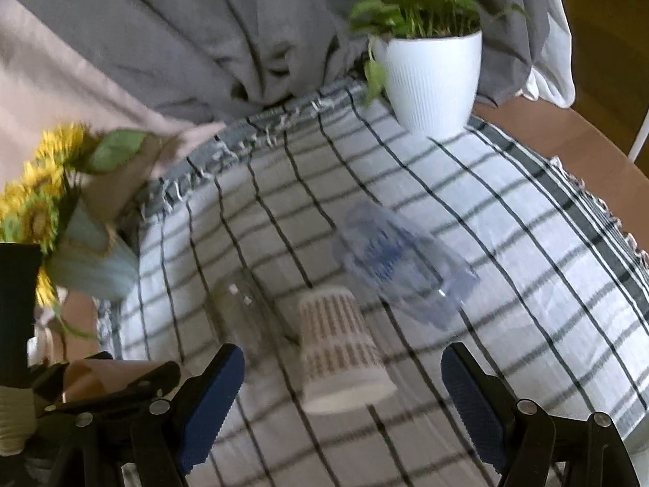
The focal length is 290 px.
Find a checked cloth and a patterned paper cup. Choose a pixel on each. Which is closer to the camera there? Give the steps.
Checked cloth: at (567, 315), depth ≈ 21.9 cm
Patterned paper cup: at (344, 372), depth ≈ 19.3 cm
Depths: 19.3 < 21.9
Closer: patterned paper cup
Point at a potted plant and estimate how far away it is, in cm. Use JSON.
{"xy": [424, 63], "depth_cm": 25.0}
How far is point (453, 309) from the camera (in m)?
0.221
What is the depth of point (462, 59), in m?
0.244
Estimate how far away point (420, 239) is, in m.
0.225
